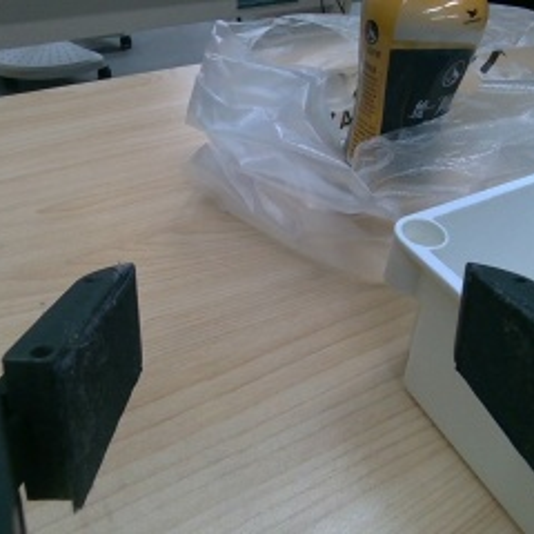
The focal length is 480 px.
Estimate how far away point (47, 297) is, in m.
0.253
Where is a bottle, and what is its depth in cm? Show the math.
Location: (421, 34)
Endpoints: (359, 73), (456, 84)
Size in pixels = sqrt((456 - 359)^2 + (84 - 73)^2) = 98 px
Real size: about 4.8 cm
Distance = focal length * real size / size in pixels = 480 * 4.8 / 98 = 23.5 cm
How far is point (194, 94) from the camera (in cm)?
25.3
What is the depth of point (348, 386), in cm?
21.8
